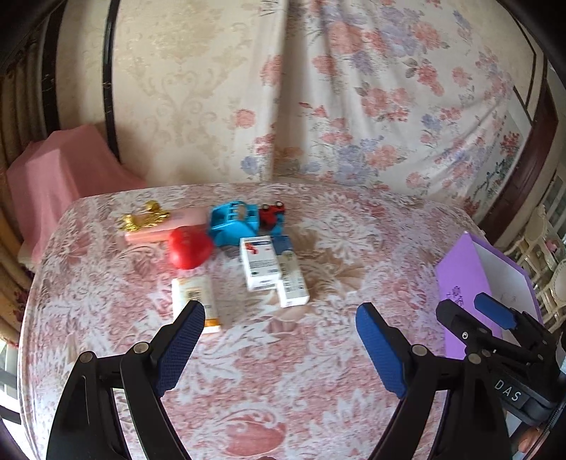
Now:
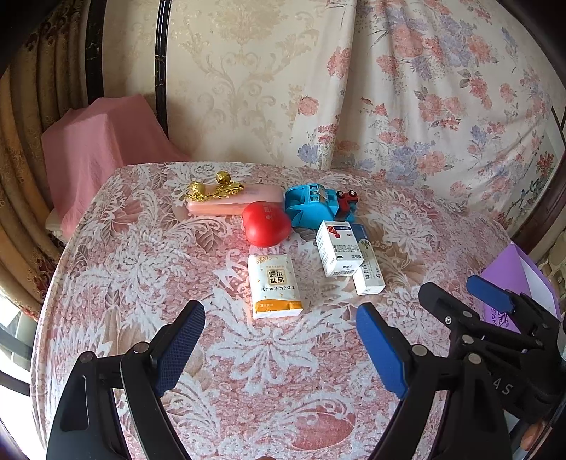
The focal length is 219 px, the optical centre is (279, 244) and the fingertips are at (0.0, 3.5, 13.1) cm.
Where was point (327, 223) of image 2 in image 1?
[245, 240]
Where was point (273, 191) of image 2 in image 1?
[197, 213]
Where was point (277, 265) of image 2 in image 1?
[195, 286]
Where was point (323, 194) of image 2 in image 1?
[243, 211]
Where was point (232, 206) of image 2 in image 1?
[162, 233]
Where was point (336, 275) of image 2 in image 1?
[259, 289]
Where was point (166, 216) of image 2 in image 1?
[109, 247]
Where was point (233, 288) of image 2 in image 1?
[163, 309]
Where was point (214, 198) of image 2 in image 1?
[145, 227]
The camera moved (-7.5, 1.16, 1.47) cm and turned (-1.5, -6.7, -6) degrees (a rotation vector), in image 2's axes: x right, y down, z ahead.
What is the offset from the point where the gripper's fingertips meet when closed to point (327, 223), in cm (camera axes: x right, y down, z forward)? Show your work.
Same point in image 1: (245, 240)
Lens distortion: small
Corrected for the turn = (245, 240) rotated by (1.5, 6.7, 6) degrees = (272, 232)
Parallax in x = 272 - 327 = -55 px
Pixels from centre = 272 - 279 = -7 px
Depth = (focal length · move right - pixels from centre · move ahead) / parallax = (219 · (-7.5) - (-7) · 1.47) / (-55) = (-1642.5 - (-10.29)) / (-55) = -1632.21 / (-55) = 29.7 cm
Right of the camera ≈ 6.6 cm
Down from the camera ≈ -3.0 cm
Offset = (right, down, depth) - fingertips = (6.6, -3.0, 29.7) - (0.0, 3.5, 13.1) = (6.6, -6.5, 16.6) cm
Is that point where the fingertips would close? no
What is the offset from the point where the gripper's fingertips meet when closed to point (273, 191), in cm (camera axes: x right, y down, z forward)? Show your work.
Same point in image 1: (197, 213)
Lens distortion: too large to triangulate
Depth by eye ≈ 32.8 cm
Right of the camera ≈ -0.9 cm
Down from the camera ≈ -8.2 cm
Offset = (right, down, depth) - fingertips = (-0.9, -8.2, 32.8) - (0.0, 3.5, 13.1) = (-0.9, -11.7, 19.7) cm
Is that point where the fingertips would close? no
